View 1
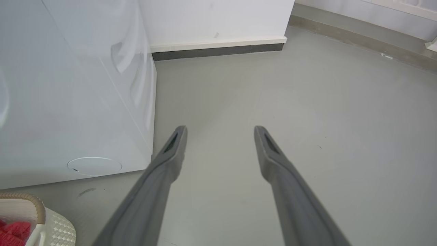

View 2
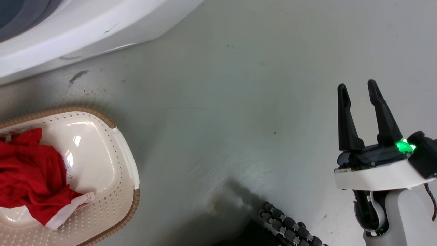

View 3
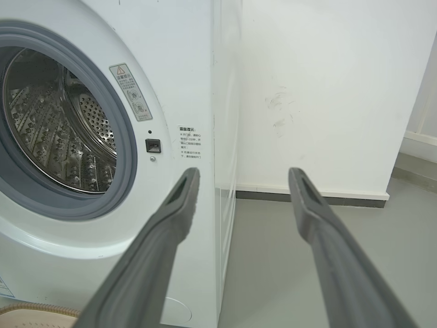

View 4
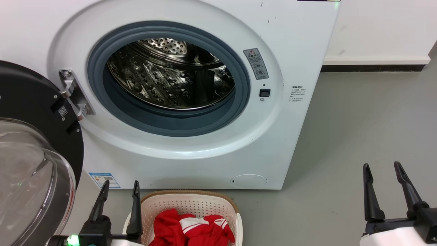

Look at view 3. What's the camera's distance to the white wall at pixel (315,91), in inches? 32.9
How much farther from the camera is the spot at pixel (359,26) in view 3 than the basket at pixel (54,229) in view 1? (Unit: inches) 16.5
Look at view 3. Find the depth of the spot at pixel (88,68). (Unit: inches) 13.0
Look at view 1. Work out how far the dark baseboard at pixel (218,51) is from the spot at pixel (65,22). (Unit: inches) 30.0
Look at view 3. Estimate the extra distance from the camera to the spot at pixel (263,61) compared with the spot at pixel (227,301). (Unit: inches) 7.8
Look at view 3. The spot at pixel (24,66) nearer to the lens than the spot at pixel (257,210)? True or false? True.
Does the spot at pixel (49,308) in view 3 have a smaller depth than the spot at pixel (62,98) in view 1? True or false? False.
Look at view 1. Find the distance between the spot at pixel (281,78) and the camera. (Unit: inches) 31.2
